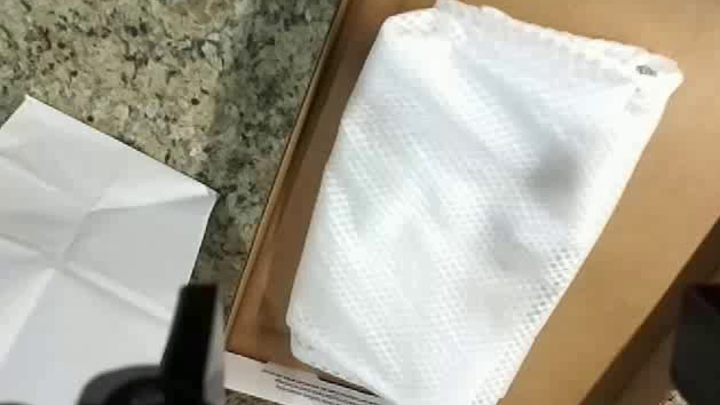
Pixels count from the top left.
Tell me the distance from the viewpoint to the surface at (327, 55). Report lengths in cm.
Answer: 52.5cm
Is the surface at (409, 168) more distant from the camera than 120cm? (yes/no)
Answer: no
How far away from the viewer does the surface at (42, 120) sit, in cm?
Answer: 54.6cm
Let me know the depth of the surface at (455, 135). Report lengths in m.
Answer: 0.512m
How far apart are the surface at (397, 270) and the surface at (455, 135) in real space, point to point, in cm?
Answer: 11.6cm
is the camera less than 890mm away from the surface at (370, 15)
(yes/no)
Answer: yes
